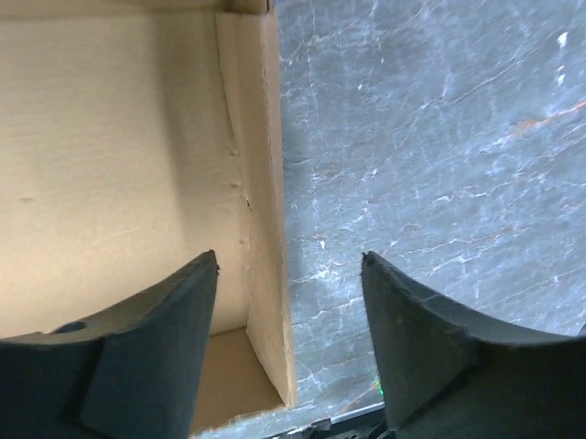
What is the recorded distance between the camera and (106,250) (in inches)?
6.72

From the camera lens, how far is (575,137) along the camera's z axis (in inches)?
9.73

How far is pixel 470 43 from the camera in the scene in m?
0.182

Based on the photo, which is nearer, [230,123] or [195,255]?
[230,123]

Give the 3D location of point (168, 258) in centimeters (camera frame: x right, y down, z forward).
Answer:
(-6.4, 2.0, 18.5)

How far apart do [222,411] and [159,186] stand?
12.0 cm

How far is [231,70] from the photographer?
144 millimetres

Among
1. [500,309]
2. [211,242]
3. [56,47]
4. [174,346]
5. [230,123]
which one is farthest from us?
[500,309]

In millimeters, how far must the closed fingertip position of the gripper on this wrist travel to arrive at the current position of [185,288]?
52

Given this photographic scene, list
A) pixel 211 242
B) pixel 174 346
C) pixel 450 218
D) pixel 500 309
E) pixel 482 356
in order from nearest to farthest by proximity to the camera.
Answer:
pixel 482 356 → pixel 174 346 → pixel 211 242 → pixel 450 218 → pixel 500 309

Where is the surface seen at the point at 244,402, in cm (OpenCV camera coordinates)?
(-2.6, 9.6, 18.7)

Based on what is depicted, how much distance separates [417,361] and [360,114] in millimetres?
129

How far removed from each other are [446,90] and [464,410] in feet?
0.562

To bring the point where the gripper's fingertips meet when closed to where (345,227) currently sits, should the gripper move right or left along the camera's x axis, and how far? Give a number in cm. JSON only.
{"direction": "right", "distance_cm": 3.4}

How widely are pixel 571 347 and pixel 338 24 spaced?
0.153 metres

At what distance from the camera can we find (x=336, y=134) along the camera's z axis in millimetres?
183

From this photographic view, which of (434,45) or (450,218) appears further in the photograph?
(450,218)

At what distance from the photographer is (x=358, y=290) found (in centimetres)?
25.3

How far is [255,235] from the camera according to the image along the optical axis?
184mm

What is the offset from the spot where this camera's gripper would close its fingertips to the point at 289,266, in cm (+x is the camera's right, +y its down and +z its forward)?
(0.0, 1.1, 6.9)

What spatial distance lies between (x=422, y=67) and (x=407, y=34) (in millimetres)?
19

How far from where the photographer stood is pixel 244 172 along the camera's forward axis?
17.1 cm

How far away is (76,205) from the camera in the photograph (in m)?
0.156

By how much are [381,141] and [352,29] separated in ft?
0.195

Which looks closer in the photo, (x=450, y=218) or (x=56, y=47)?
(x=56, y=47)

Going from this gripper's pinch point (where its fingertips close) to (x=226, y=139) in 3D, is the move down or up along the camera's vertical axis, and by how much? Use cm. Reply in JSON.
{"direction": "up", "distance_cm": 5.4}

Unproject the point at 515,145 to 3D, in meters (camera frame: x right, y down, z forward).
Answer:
(0.146, -0.049, 0.232)
